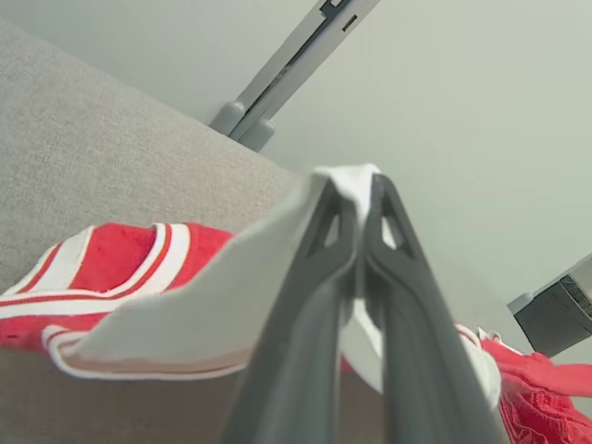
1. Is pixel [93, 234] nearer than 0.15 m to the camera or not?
No.
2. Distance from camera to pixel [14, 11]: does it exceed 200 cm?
No.
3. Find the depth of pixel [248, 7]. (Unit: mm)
742 mm.
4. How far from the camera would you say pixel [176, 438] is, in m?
0.270 m.
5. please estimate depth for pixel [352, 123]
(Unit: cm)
93.0 cm.
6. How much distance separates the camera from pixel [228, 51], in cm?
79.5 cm.
